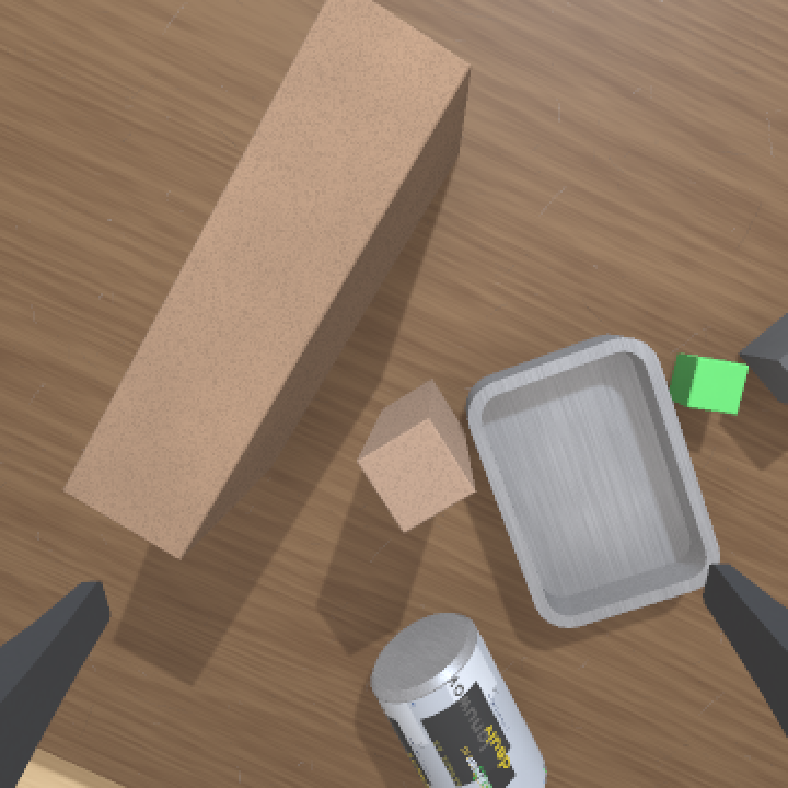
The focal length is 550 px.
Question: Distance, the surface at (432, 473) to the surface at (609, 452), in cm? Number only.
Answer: 15.9

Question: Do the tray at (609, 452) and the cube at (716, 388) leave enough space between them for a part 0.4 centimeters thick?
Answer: yes

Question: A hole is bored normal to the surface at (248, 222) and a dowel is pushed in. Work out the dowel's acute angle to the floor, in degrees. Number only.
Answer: 90

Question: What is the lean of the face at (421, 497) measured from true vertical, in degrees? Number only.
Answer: 90

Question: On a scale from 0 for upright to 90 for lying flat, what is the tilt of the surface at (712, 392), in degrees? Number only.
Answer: 90

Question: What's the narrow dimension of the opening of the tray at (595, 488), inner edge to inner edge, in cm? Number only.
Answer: 10.1

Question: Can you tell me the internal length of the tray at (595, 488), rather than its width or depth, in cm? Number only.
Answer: 14.9

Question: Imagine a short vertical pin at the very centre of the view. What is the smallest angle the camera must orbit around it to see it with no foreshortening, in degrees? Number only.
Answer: 79

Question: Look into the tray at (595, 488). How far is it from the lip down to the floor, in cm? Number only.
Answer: 2.2

